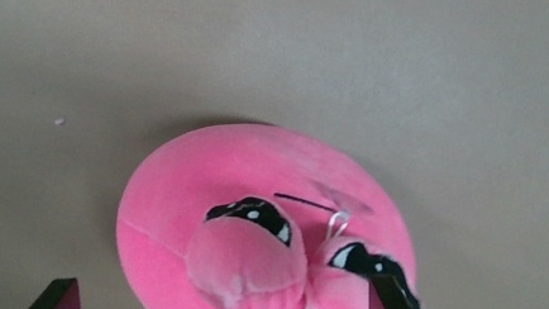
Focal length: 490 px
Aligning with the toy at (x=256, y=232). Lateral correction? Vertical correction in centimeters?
Right: 1.1 cm / up: 0.8 cm.
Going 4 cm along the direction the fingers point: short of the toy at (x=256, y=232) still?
No.
